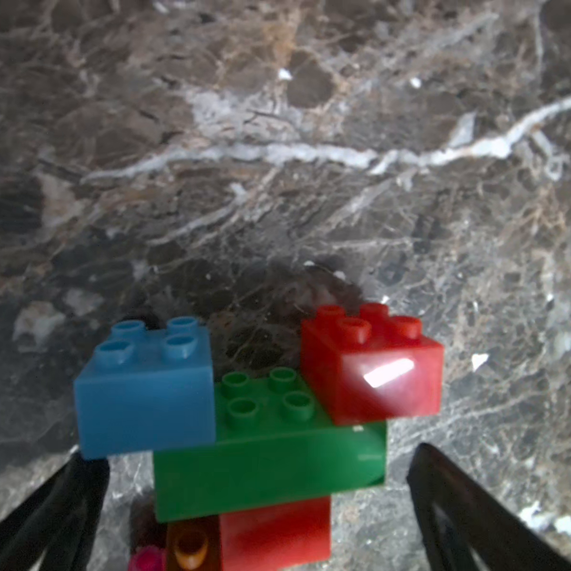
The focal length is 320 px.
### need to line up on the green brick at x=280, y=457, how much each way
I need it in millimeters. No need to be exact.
right 7 mm / up 12 mm

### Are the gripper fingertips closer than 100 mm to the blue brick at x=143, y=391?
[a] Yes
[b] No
[a]

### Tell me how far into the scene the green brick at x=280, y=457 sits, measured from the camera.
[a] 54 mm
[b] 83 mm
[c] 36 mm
[b]

